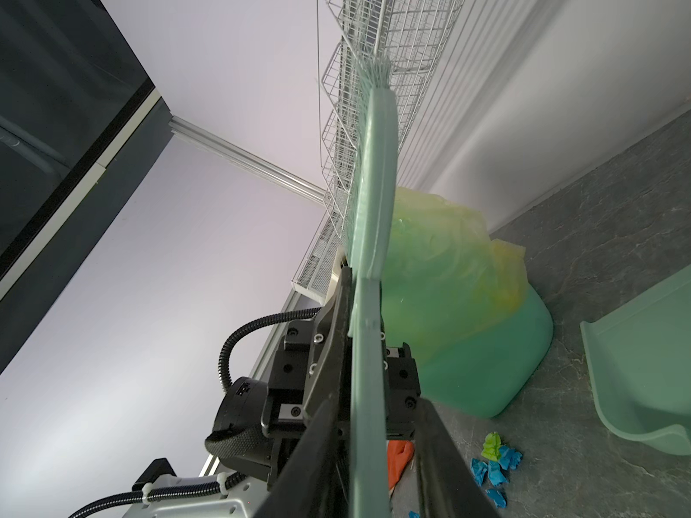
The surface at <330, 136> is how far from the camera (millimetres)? 657 mm.
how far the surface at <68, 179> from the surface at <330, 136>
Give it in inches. 72.8 in.
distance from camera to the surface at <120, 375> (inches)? 34.7 in.
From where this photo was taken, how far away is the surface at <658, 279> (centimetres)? 23.0 cm.
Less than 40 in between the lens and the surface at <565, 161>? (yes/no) Yes.
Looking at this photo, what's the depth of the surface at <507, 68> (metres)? 0.363 m.
